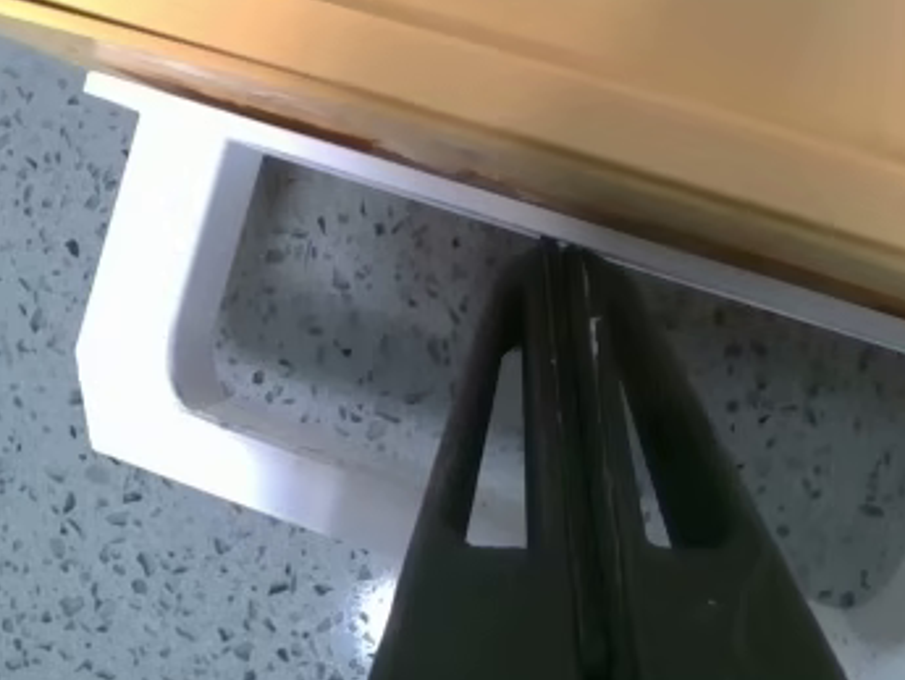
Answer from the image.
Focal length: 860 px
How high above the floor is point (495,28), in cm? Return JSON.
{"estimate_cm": 7.8}
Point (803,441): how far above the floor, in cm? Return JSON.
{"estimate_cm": 0.0}
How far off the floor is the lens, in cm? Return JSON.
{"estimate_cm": 16.5}
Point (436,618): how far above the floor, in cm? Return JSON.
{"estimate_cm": 9.6}
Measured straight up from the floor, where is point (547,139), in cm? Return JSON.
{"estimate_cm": 8.0}
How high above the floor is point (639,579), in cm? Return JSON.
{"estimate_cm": 9.2}
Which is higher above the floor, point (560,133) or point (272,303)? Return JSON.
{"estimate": "point (560,133)"}
